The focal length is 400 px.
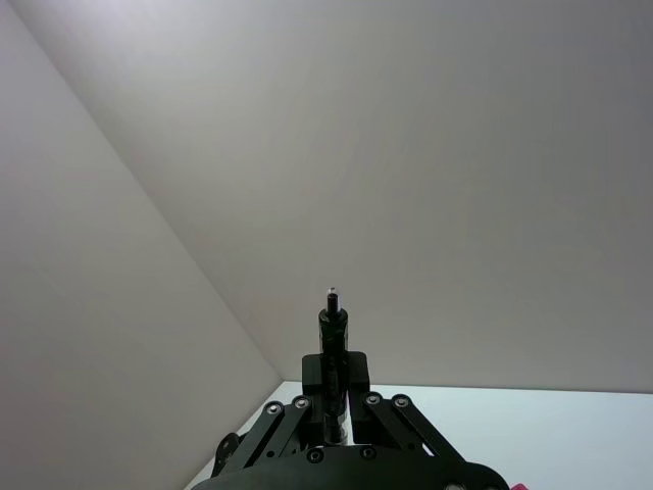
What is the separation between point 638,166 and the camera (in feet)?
1.084

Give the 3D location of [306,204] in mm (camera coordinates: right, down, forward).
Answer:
(-25, -60, 597)

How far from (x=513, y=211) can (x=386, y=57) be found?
0.205 m

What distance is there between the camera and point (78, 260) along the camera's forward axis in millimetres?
763

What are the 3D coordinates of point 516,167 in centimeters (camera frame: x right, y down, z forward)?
(18.8, -7.6, 38.9)

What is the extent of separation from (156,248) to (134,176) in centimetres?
16.4

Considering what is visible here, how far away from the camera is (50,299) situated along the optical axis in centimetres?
72.2

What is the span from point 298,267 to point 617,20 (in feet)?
1.723

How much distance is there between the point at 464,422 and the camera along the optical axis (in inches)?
21.84

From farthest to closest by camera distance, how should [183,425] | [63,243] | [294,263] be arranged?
[183,425] → [63,243] → [294,263]

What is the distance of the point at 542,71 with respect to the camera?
0.333m

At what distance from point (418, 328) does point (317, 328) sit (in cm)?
23.8

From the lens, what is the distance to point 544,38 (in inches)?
12.58

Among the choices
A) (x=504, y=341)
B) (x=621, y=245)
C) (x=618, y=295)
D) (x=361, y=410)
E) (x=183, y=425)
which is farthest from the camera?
(x=183, y=425)

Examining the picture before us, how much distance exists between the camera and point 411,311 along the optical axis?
1.946 ft

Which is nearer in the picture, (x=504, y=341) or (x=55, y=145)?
(x=504, y=341)

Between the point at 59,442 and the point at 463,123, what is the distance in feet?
2.664

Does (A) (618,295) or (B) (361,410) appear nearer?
(B) (361,410)

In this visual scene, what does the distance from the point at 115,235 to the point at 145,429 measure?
392 mm

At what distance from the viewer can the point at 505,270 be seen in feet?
1.506

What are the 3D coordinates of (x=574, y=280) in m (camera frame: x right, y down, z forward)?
(0.263, 0.036, 0.418)

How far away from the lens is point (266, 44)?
1.572 ft
